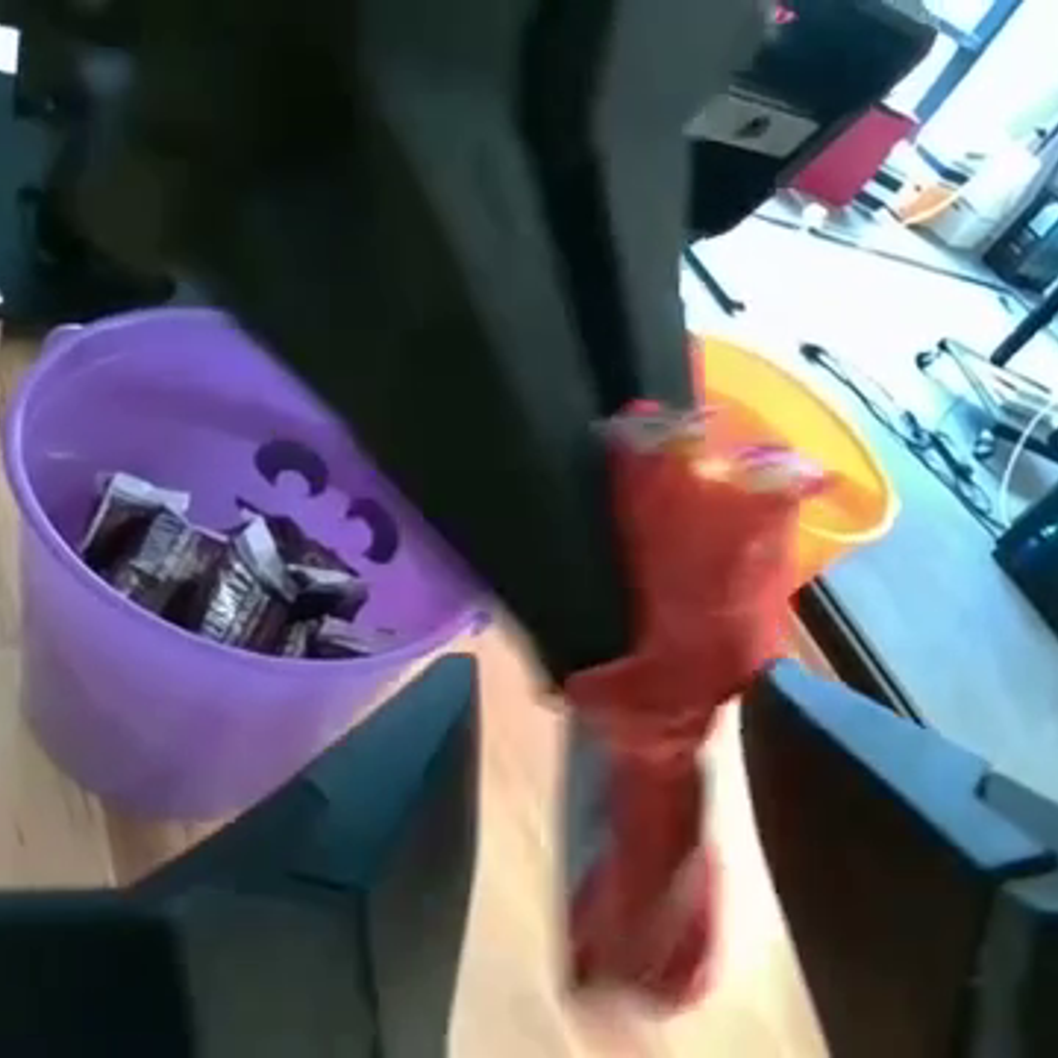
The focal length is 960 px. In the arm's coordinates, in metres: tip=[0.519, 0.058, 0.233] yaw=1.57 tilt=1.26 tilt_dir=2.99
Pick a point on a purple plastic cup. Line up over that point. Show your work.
Purple plastic cup: pixel (180, 636)
Spot straight below the gripper: (630, 694)
Gap right in the image ≈ -0.052 m
Gap up in the image ≈ 0.090 m
Image right, in the arm's axes = (cos(yaw), sin(yaw)) = (cos(1.57), sin(1.57)) = (0.001, 1.000)
Image up, in the arm's axes = (-sin(yaw), cos(yaw)) = (-1.000, 0.001)
Move = gap right * image right + gap up * image up = -0.052 * (0.001, 1.000) + 0.090 * (-1.000, 0.001) = (-0.090, -0.052) m
New position = tip + move = (0.519, 0.058) + (-0.090, -0.052) = (0.429, 0.006) m
Length of the move = sqrt((-0.090)^2 + (-0.052)^2) = 0.104 m
Lined up already (within 0.02 m)? 0.104 >= 0.02, so no
